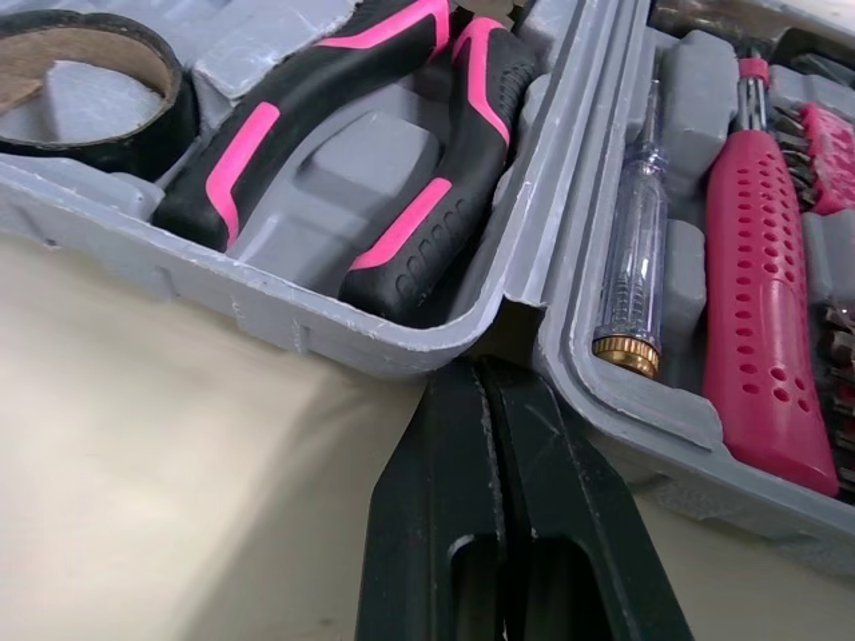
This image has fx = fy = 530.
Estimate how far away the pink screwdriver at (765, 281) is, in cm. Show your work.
Actual size ≈ 2.2 cm
Edge pixels: (707, 290), (806, 275)
Apparent size = √((806 - 707)² + (290 - 275)²) = 100 px
Depth = focal length · actual size / apparent size = 530 · 2.2 / 100 = 11.7 cm
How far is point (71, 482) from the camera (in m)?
0.08
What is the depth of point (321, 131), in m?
0.11
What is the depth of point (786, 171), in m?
0.13
